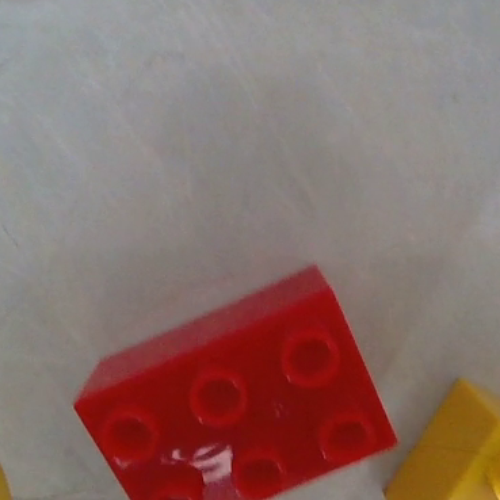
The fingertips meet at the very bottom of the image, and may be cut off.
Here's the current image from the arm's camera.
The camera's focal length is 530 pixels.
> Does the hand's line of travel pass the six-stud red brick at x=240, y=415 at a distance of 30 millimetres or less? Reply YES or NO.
YES
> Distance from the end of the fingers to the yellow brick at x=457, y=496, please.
3.5 centimetres
